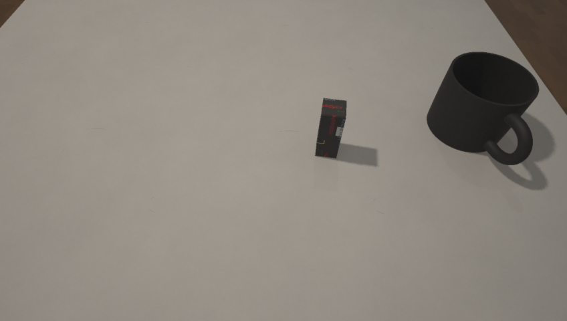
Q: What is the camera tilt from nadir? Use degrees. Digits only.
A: 37
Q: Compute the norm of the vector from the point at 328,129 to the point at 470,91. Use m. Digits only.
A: 0.170
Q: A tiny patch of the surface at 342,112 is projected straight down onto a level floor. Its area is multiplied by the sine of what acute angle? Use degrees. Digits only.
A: 88
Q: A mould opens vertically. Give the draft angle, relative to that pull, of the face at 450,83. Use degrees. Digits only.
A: 0
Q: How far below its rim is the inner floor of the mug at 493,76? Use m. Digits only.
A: 0.058
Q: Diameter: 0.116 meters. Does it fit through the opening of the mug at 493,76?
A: Nope.
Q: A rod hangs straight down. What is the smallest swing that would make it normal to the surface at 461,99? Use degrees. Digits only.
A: 90
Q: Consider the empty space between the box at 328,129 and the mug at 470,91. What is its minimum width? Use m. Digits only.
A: 0.093
